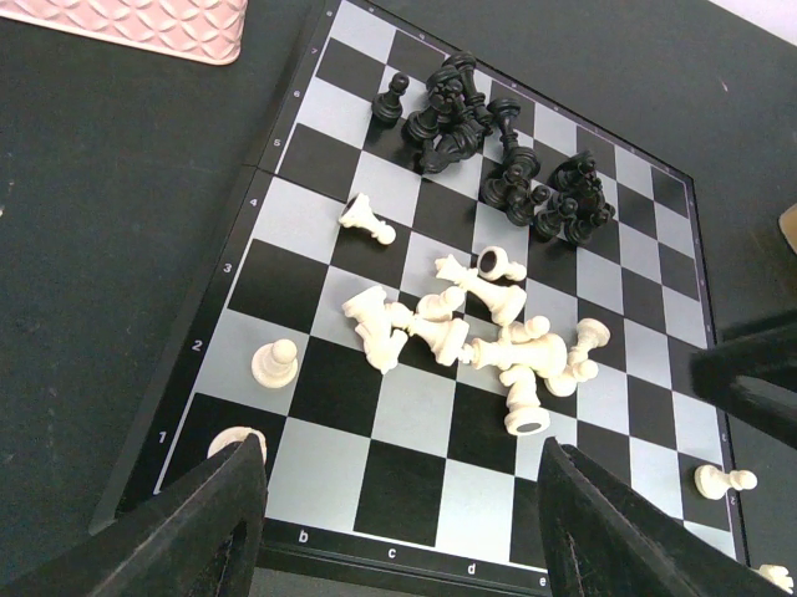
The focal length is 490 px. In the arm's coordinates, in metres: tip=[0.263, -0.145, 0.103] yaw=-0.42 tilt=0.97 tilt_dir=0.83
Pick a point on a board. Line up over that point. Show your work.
Board: at (402, 485)
Where the gripper would land: (301, 496)
Gap right in the picture ≈ 0.037 m
Gap up in the picture ≈ 0.006 m
Picture right, in the arm's axes = (cos(yaw), sin(yaw)) = (cos(-0.42), sin(-0.42)) = (0.913, -0.408)
Picture up, in the arm's axes = (-sin(yaw), cos(yaw)) = (0.408, 0.913)
Move = gap right × picture right + gap up × picture up = 0.037 × (0.913, -0.408) + 0.006 × (0.408, 0.913) = (0.036, -0.010) m
New position = tip + move = (0.263, -0.145) + (0.036, -0.010) = (0.299, -0.155) m
Length of the move = √(0.036² + (-0.010)²) = 0.037 m
Already lined up (within 0.02 m)? 0.037 ≥ 0.02, so no
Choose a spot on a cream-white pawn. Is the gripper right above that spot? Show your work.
Cream-white pawn: at (358, 214)
Where the gripper would land: (301, 496)
Gap right in the picture ≈ 0.010 m
Gap up in the picture ≈ 0.108 m
Picture right, in the arm's axes = (cos(yaw), sin(yaw)) = (cos(-0.42), sin(-0.42)) = (0.913, -0.408)
Picture up, in the arm's axes = (-sin(yaw), cos(yaw)) = (0.408, 0.913)
Move = gap right × picture right + gap up × picture up = 0.010 × (0.913, -0.408) + 0.108 × (0.408, 0.913) = (0.053, 0.095) m
New position = tip + move = (0.263, -0.145) + (0.053, 0.095) = (0.316, -0.050) m
Length of the move = √(0.053² + 0.095²) = 0.109 m
Lined up (within 0.02 m)? 0.109 ≥ 0.02, so no
